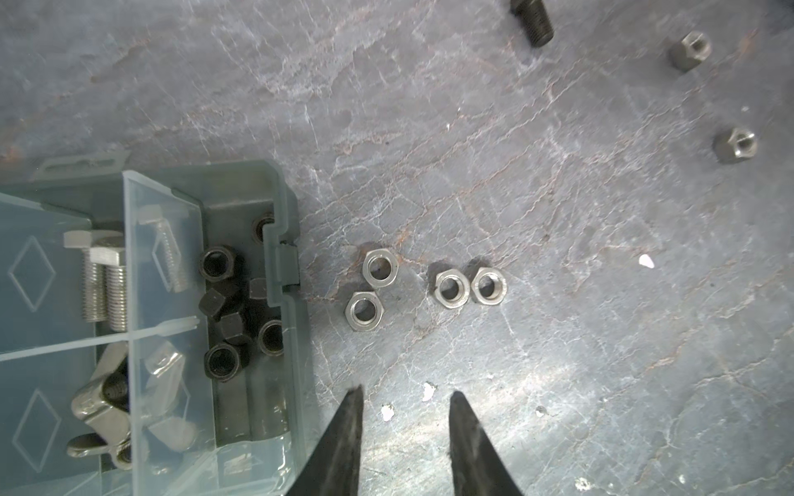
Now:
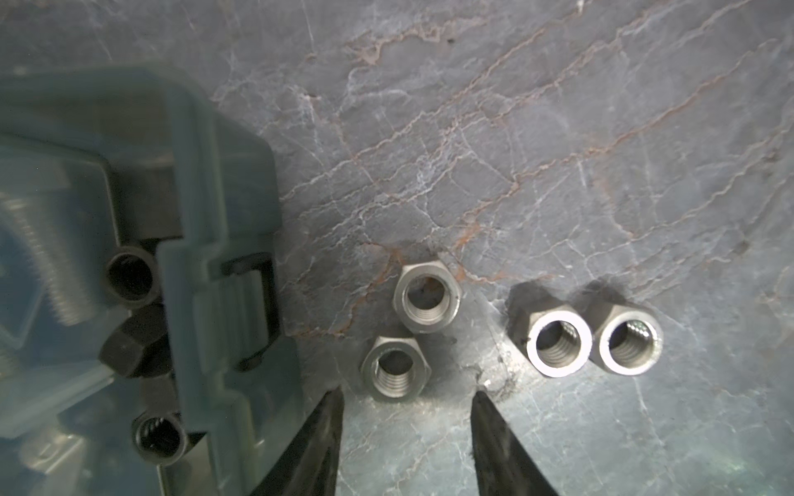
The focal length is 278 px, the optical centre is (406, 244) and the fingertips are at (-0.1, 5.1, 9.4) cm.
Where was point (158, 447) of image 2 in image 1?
[220, 369]
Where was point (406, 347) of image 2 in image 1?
[370, 296]
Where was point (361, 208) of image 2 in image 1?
[343, 225]
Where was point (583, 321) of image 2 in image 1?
[464, 275]
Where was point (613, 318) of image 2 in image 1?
[479, 273]
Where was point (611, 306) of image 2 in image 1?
[479, 268]
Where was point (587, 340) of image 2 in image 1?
[466, 285]
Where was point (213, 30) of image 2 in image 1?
[265, 140]
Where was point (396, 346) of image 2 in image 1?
[365, 296]
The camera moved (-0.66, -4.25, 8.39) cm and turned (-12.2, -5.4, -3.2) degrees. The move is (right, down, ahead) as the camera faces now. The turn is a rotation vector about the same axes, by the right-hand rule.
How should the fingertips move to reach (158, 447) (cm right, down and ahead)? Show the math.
Same point in image 1: (220, 369)
Lens distortion: small
With the camera's turn undone = (220, 369) rotated by (12.2, 5.4, 3.2) degrees = (261, 290)
Disparity in y = 290 - 447 = -157 px
Pixels from centre = 290 - 244 = 46 px
Depth = (focal length * move down - pixels from centre * move ahead) / disparity = (278 * (-4.25) - 46 * 8.39) / (-157) = (-1181.5 - 385.94) / (-157) = -1567.44 / (-157) = 10.0 cm
Right of the camera ~ -9.0 cm
Down from the camera ~ 6.8 cm
Offset = (right, down, depth) - fingertips = (-9.0, 6.8, 10.0) - (-0.1, 5.1, 9.4) = (-8.9, 1.7, 0.6) cm
Is that point where the fingertips would close? no
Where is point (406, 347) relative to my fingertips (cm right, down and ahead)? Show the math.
Same point in image 1: (370, 296)
Lens distortion: small
With the camera's turn undone = (370, 296) rotated by (12.2, 5.4, 3.2) degrees = (396, 235)
Disparity in y = 235 - 347 = -112 px
Pixels from centre = 235 - 244 = -9 px
Depth = (focal length * move down - pixels from centre * move ahead) / disparity = (278 * (-4.25) - (-9) * 8.39) / (-112) = (-1181.5 - (-75.51)) / (-112) = -1105.99 / (-112) = 9.9 cm
Right of the camera ~ 0.0 cm
Down from the camera ~ 3.4 cm
Offset = (right, down, depth) - fingertips = (0.0, 3.4, 9.9) - (-0.1, 5.1, 9.4) = (0.1, -1.7, 0.5) cm
Is that point where the fingertips would close? maybe
